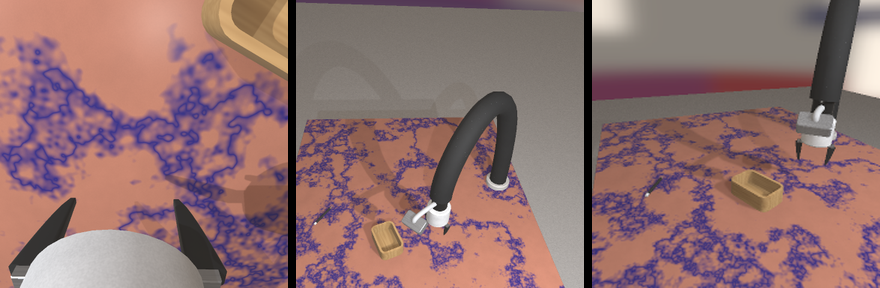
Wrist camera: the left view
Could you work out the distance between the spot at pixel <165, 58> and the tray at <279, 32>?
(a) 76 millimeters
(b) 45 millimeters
a
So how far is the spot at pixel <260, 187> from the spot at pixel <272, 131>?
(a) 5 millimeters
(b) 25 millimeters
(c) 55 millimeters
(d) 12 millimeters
c
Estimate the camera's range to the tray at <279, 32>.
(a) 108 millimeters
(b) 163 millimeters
b
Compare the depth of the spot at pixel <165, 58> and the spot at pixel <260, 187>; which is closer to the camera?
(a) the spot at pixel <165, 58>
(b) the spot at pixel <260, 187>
a
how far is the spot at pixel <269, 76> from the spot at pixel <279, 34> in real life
28 millimeters.
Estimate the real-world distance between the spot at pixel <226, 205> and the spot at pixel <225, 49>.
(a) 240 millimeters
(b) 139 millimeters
b
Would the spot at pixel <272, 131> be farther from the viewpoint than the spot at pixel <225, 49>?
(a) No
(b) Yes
b
